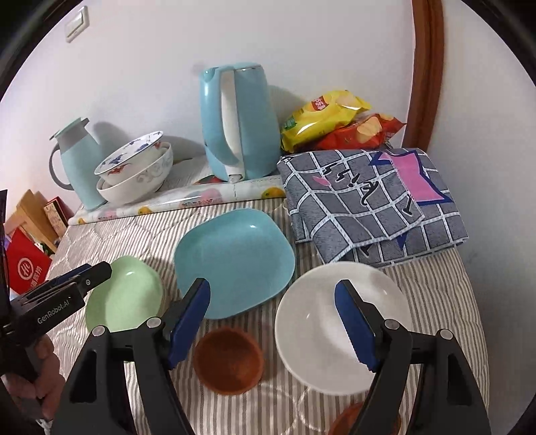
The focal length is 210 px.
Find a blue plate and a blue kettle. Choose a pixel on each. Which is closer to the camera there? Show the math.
Blue plate: pixel (246, 260), depth: about 26.0 cm
Blue kettle: pixel (241, 128), depth: about 28.8 cm
Compare the depths: 26.0 < 28.8
Answer: blue plate
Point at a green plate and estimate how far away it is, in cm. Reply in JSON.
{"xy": [120, 304], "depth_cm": 22.6}
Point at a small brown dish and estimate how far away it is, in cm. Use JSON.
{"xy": [227, 357], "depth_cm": 18.5}
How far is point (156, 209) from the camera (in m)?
0.34
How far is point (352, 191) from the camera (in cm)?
26.5
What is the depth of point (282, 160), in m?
0.30
